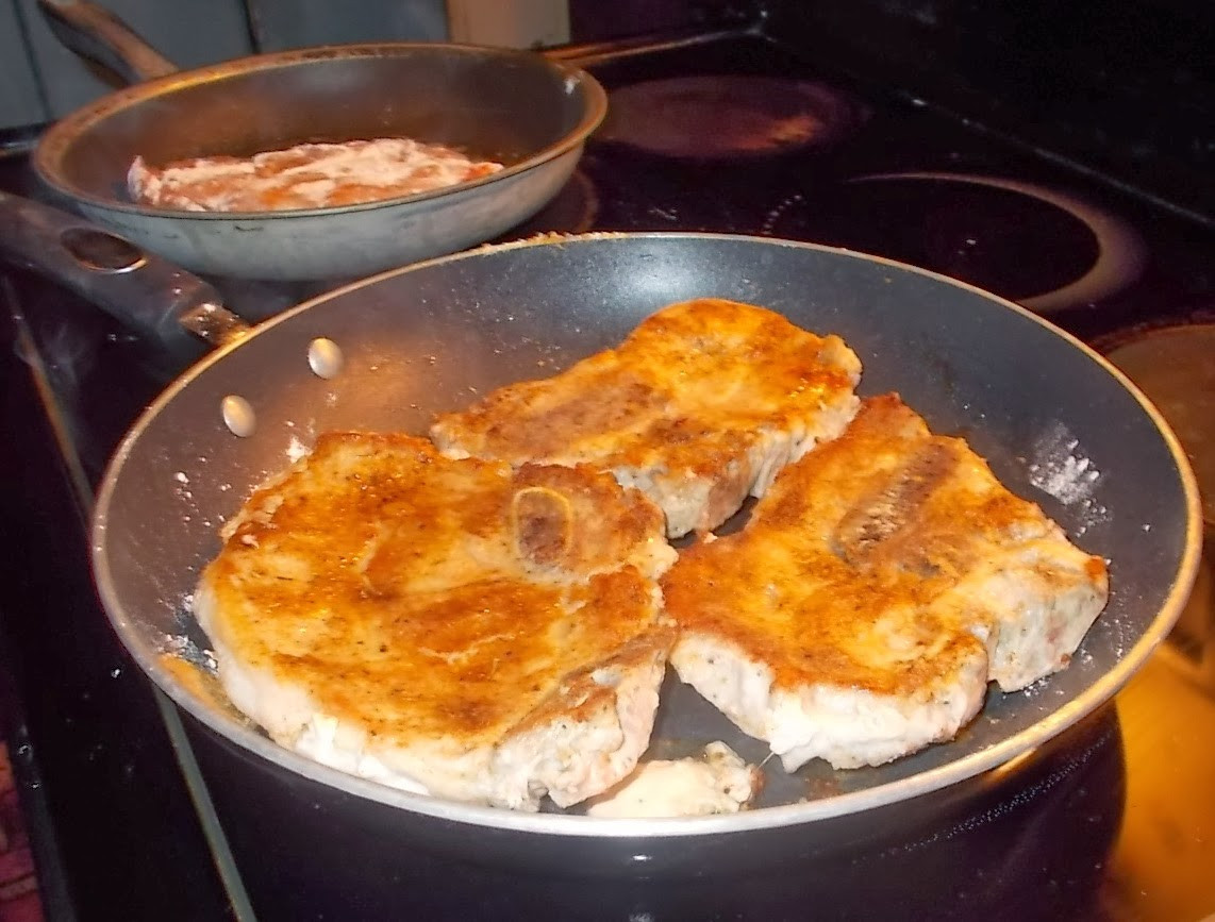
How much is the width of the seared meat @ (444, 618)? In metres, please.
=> Approximately 0.098 m.
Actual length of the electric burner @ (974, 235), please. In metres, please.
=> 0.164 m.
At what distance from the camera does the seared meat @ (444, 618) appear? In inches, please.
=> About 20.3 in from the camera.
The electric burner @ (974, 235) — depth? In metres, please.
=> Estimated at 0.764 m.
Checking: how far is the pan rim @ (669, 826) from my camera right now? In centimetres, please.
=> It's roughly 43.3 cm from the lens.
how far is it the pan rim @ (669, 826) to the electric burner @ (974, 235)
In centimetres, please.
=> Straight line: 40.8 cm.
